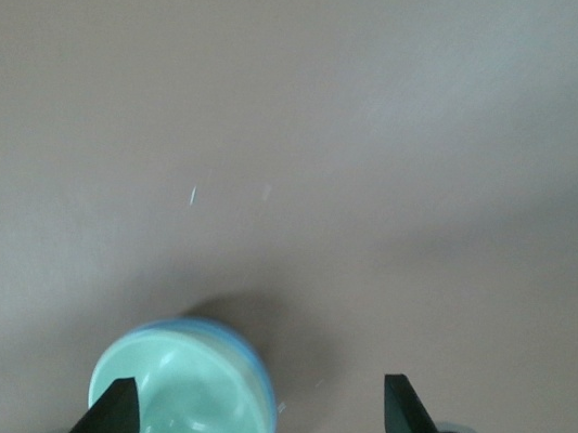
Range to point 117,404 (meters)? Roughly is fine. Around 0.13m.
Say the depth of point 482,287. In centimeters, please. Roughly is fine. Around 30cm.
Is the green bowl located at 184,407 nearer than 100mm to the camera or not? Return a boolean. False
